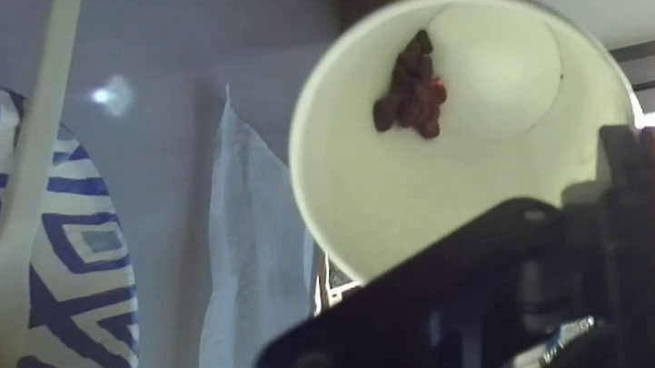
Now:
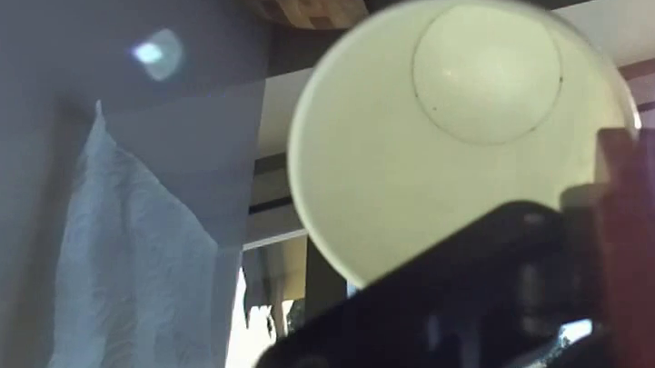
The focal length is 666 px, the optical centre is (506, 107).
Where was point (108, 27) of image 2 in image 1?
[227, 14]
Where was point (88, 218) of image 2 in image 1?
[223, 181]
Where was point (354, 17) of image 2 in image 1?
out of view
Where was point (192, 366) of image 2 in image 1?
[293, 299]
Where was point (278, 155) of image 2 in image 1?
hidden
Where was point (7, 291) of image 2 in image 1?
[179, 241]
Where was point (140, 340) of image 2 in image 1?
[260, 278]
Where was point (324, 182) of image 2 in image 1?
moved
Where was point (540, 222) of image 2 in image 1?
on the gripper
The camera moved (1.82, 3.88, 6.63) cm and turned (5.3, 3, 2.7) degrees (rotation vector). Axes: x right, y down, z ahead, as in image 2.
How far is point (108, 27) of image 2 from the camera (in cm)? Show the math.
In image 1: (227, 14)
Lens distortion: small
With the camera's turn undone = (227, 14) rotated by (-5.3, -3, -2.7) degrees = (185, 89)
Shift in x = 185 - 108 = 77 px
Pixels from centre = 185 - 506 = -321 px
Depth = (focal length * move right - pixels from centre * move ahead) / shift = (666 * 1.82 - (-321) * 6.63) / 77 = (1212.12 - (-2128.23)) / 77 = 3340.35 / 77 = 43.4 cm
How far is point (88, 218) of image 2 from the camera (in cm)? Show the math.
In image 1: (223, 181)
Lens distortion: small
With the camera's turn undone = (223, 181) rotated by (-5.3, -3, -2.7) degrees = (181, 262)
Shift in x = 181 - 88 = 93 px
Pixels from centre = 181 - 506 = -325 px
Depth = (focal length * move right - pixels from centre * move ahead) / shift = (666 * 1.82 - (-325) * 6.63) / 93 = (1212.12 - (-2154.75)) / 93 = 3366.87 / 93 = 36.2 cm
